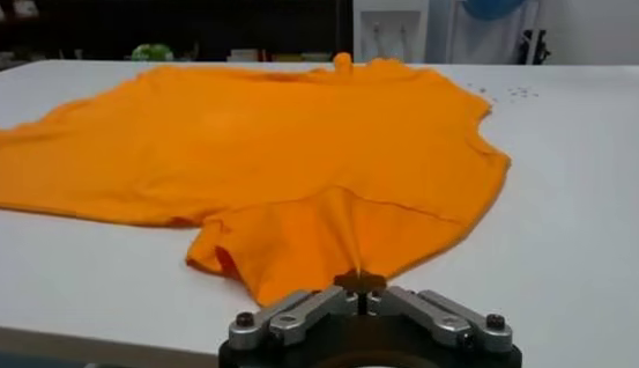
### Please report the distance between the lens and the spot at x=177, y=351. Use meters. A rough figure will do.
0.19

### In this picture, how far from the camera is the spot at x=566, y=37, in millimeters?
1696

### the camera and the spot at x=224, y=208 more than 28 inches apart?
no

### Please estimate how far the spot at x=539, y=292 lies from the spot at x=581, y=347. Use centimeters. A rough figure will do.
4

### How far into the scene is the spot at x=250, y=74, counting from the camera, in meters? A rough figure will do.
0.62

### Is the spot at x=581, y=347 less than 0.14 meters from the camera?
no

